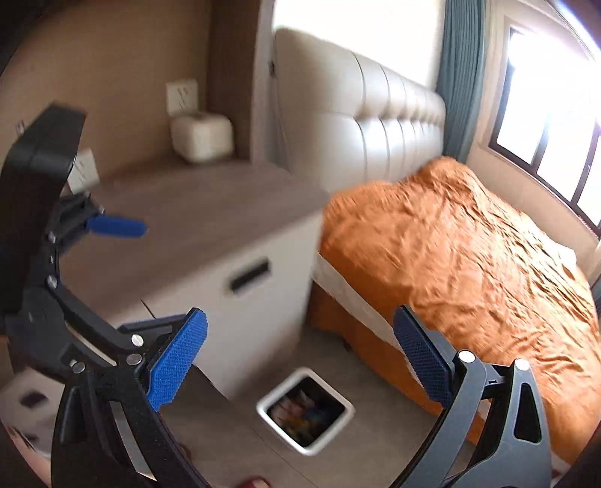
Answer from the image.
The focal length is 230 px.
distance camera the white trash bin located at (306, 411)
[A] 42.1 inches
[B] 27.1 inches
B
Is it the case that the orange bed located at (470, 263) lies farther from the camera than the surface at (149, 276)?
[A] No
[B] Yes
B
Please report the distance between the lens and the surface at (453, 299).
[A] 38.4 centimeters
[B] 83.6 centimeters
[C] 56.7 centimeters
C
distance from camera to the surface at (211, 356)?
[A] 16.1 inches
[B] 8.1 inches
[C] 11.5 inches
A
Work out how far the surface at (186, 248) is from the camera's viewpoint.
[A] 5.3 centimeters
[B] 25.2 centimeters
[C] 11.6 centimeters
B
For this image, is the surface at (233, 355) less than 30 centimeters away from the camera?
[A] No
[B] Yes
A
